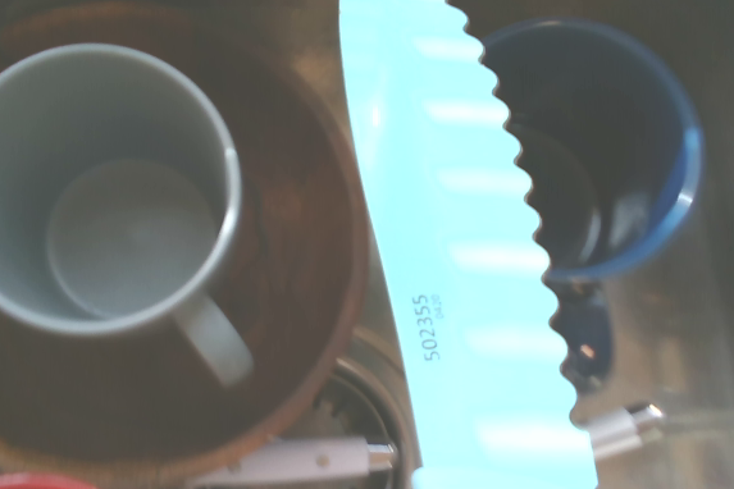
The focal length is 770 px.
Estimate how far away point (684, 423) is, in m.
0.327
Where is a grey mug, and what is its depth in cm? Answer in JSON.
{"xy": [92, 195], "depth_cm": 32.7}
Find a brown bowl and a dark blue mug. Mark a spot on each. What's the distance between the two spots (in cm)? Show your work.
Brown bowl: at (297, 264), depth ~ 32.6 cm
Dark blue mug: at (593, 150), depth ~ 33.0 cm
Gap across the image ~ 13.4 cm
Depth gap = 33.0 - 32.6 = 0.4 cm
Total distance = sqrt(gap across the image**2 + depth gap**2) = sqrt(13.4**2 + 0.4**2) = 13.4 cm
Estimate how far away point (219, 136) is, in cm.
24.7
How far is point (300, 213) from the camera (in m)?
0.324
